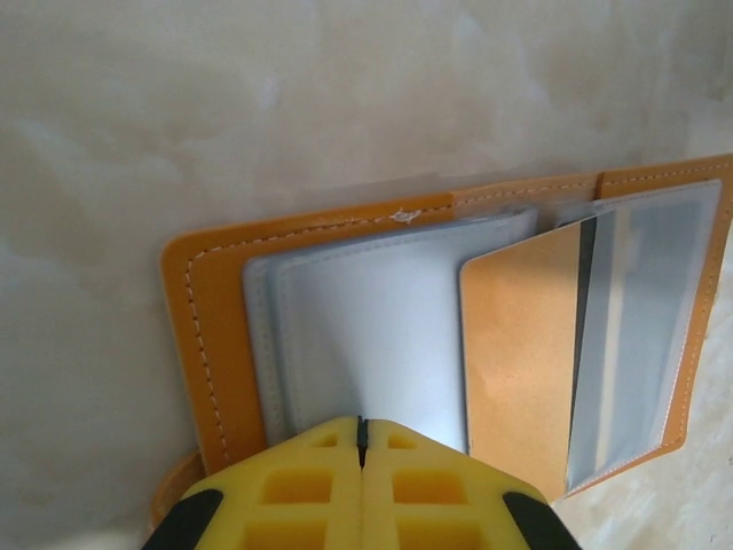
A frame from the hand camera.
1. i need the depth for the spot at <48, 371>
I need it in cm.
Somewhere near 7.1cm.
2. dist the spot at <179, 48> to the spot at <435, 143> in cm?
Estimated: 5.1cm.
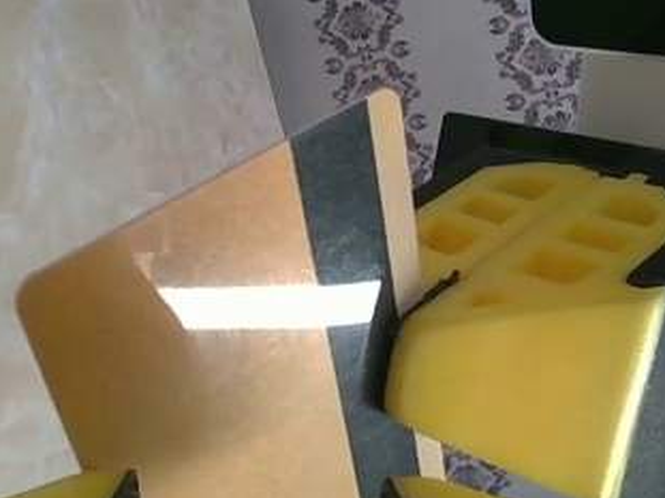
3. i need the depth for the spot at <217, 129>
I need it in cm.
Somewhere near 55.7cm.
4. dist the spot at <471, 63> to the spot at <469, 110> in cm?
Estimated: 3.7cm.
